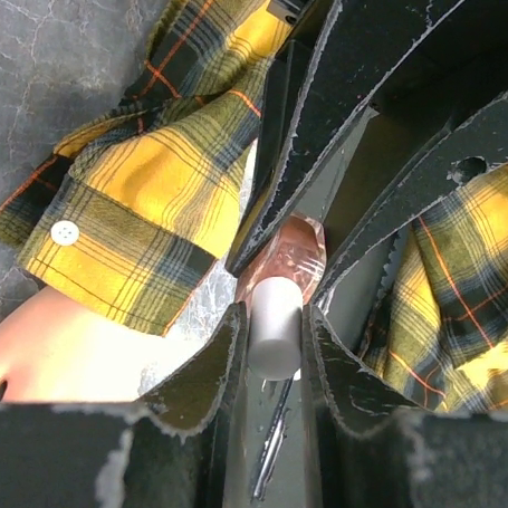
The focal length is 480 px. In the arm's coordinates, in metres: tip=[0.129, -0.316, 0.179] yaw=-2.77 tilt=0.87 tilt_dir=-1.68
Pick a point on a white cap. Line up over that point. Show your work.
White cap: at (274, 356)
Where the gripper would land: (168, 258)
Error right in the picture: about -0.009 m (as if seen from straight overhead; perspective puts the point's pixel right of the landing spot)
Error up in the picture: about -0.008 m
Picture right, in the arm's axes = (cos(yaw), sin(yaw)) = (cos(-2.77), sin(-2.77)) = (-0.932, -0.363)
Picture up, in the arm's axes = (-sin(yaw), cos(yaw)) = (0.363, -0.932)
Move = error right * picture right + error up * picture up = -0.009 * (-0.932, -0.363) + (-0.008) * (0.363, -0.932) = (0.005, 0.011) m
Target = tip + move = (0.129, -0.316) + (0.005, 0.011) = (0.134, -0.305) m
Distance to move = sqrt(0.005^2 + 0.011^2) = 0.012 m
Lined up to begin with (within 0.02 m)? 0.012 < 0.02, so yes
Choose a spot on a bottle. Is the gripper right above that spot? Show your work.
Bottle: at (277, 284)
Where the gripper would land: (168, 258)
Error right in the picture: about 0.000 m
Error up in the picture: about 0.009 m (as if seen from straight overhead; perspective puts the point's pixel below the landing spot)
Picture right, in the arm's axes = (cos(yaw), sin(yaw)) = (cos(-2.77), sin(-2.77)) = (-0.932, -0.363)
Picture up, in the arm's axes = (-sin(yaw), cos(yaw)) = (0.363, -0.932)
Move = error right * picture right + error up * picture up = 0.000 * (-0.932, -0.363) + 0.009 * (0.363, -0.932) = (0.003, -0.008) m
Target = tip + move = (0.129, -0.316) + (0.003, -0.008) = (0.132, -0.324) m
Distance to move = sqrt(0.003^2 + (-0.008)^2) = 0.009 m
Lined up (within 0.02 m)? 0.009 < 0.02, so yes
